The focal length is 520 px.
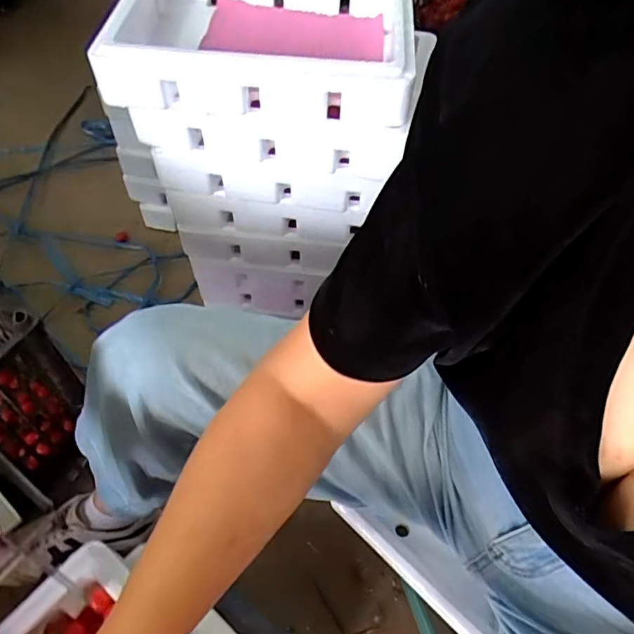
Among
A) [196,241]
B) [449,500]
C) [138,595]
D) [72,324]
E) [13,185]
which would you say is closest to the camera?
[138,595]

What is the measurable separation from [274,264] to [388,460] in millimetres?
425

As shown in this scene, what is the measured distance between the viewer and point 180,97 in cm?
62.2

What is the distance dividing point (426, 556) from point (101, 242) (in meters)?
0.987

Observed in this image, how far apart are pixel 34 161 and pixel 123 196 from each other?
302mm

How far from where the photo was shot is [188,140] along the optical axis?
65.5cm

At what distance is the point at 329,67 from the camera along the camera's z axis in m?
0.570

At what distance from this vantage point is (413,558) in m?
0.523

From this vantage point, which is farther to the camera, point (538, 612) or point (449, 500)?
point (449, 500)

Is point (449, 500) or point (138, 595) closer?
point (138, 595)

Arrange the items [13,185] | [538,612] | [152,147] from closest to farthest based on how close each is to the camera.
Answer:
[538,612], [152,147], [13,185]

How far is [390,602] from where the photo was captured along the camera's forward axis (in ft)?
2.418

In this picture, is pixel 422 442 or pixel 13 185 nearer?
pixel 422 442

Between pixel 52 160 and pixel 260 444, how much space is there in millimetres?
1362

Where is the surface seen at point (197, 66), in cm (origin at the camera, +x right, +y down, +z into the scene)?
(-12.6, -26.4, 57.0)

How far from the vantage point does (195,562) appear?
0.959 feet

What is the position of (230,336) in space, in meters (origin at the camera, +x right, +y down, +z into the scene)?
(-0.077, 0.018, 0.464)

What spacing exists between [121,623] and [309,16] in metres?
0.733

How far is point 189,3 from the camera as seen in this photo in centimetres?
74.4

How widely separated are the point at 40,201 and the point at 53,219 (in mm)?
64

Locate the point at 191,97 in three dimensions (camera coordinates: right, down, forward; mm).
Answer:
(-142, -246, 606)

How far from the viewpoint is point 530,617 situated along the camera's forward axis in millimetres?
389

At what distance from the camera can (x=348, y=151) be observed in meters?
0.630
